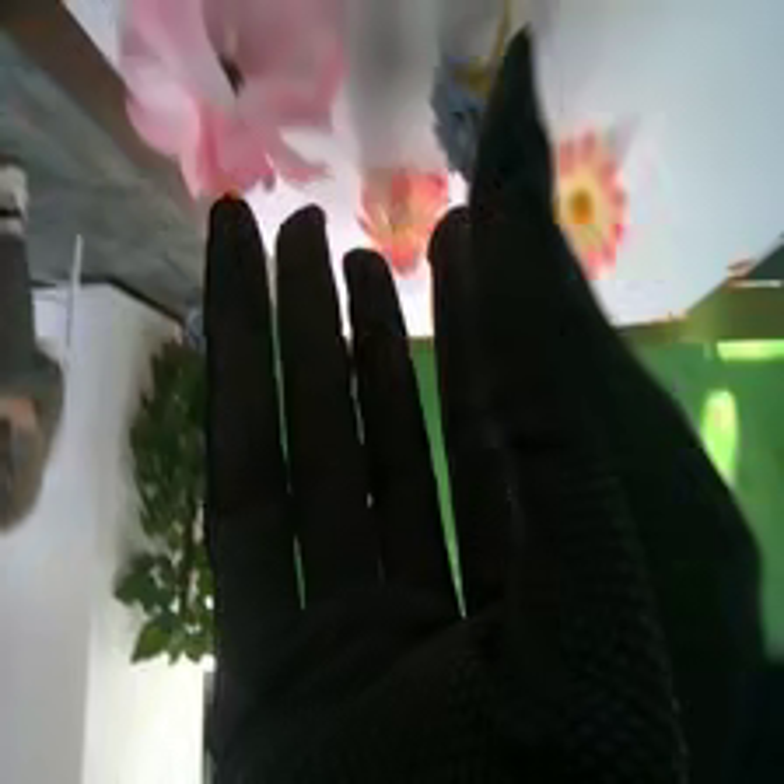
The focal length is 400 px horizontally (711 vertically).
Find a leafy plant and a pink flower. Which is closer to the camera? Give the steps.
Leafy plant: pixel (169, 582), depth ≈ 255.2 cm
Pink flower: pixel (215, 85), depth ≈ 11.9 cm
Depths: 11.9 < 255.2
Closer: pink flower
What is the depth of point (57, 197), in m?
1.796
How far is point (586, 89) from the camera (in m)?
0.145
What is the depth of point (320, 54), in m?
0.123
